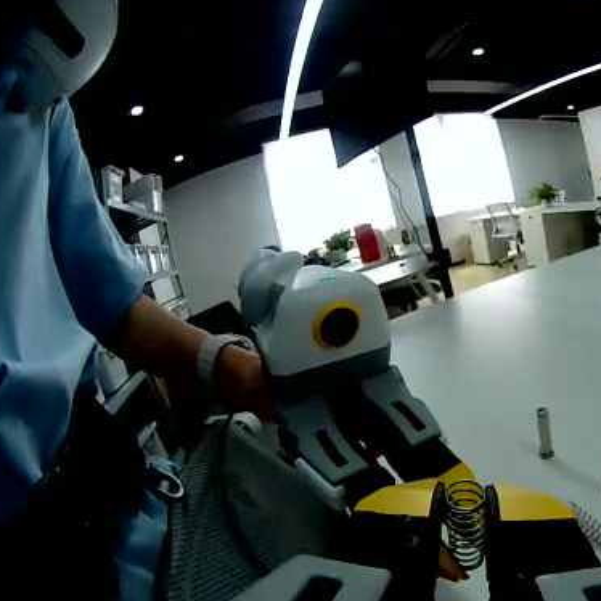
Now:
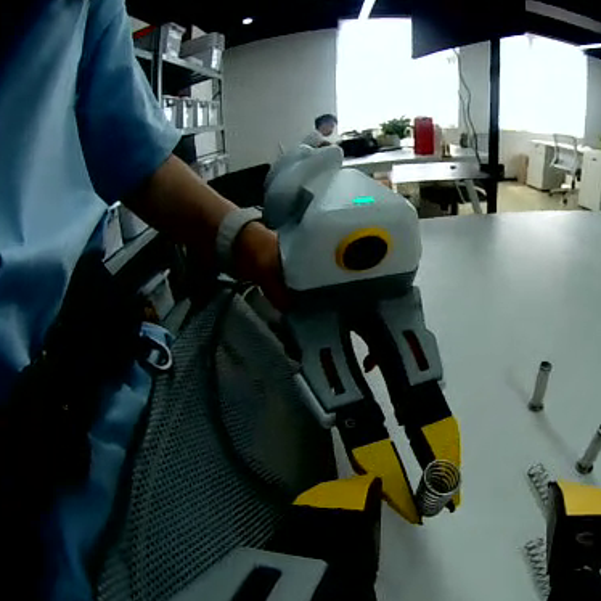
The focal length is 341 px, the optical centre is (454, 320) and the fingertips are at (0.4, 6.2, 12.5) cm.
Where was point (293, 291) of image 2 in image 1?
[279, 379]
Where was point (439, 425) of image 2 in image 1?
[451, 472]
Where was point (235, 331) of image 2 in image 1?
[236, 456]
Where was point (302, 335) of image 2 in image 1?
[295, 421]
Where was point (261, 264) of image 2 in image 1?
[245, 380]
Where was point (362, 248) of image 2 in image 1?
[336, 322]
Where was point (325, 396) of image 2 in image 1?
[329, 470]
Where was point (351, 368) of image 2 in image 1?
[349, 443]
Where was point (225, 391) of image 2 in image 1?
[241, 514]
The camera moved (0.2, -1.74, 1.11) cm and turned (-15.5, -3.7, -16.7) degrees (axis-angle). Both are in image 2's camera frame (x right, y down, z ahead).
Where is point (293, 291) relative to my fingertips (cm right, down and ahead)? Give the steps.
Match in image 1: (279, 379)
Lens distortion: too large to triangulate
Depth ~ 16.5 cm
Right of the camera ~ -8.5 cm
Down from the camera ~ -1.5 cm
From the fingertips = (right, down, depth) - fingertips = (-8.5, -1.5, 16.5) - (0.4, 6.2, 12.5) = (-8.9, -7.7, 4.0) cm
Between the fingers? no
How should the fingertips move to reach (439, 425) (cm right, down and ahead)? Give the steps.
Match in image 1: (451, 472)
Lens distortion: too large to triangulate
Depth ~ 16.9 cm
Right of the camera = (x - centre x) * depth / focal length = (439 - 454) * 16.9 / 341 = -0.7 cm
Down from the camera = (y - centre y) * depth / focal length = (425 - 320) * 16.9 / 341 = 5.2 cm
From the fingertips = (right, down, depth) - fingertips = (-0.7, 5.2, 16.9) - (0.4, 6.2, 12.5) = (-1.1, -1.0, 4.4) cm
Between the fingers? no
